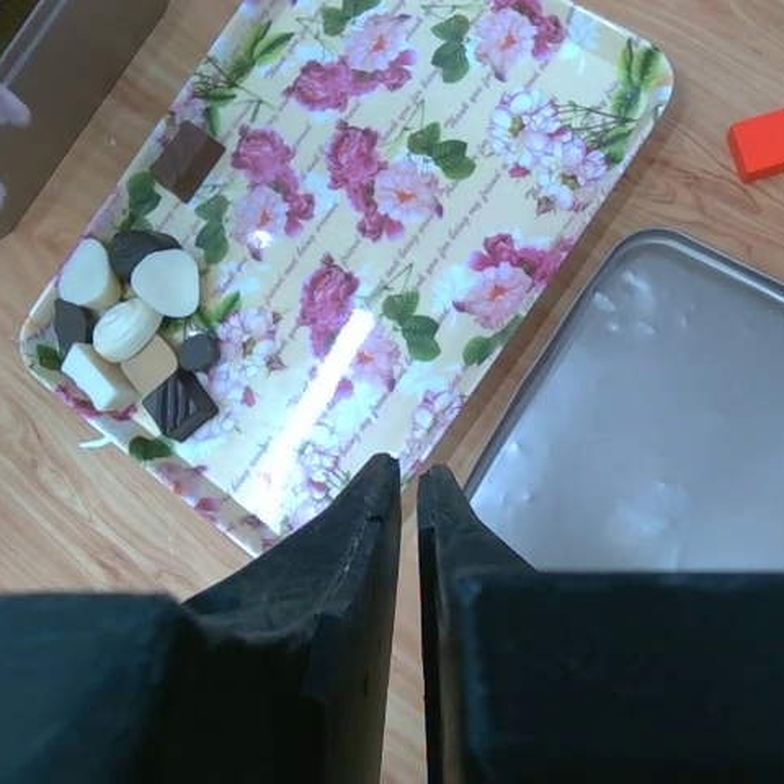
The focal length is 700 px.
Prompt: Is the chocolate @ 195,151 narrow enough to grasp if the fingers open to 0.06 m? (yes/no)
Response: yes

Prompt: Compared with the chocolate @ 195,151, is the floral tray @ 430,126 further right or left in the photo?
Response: right

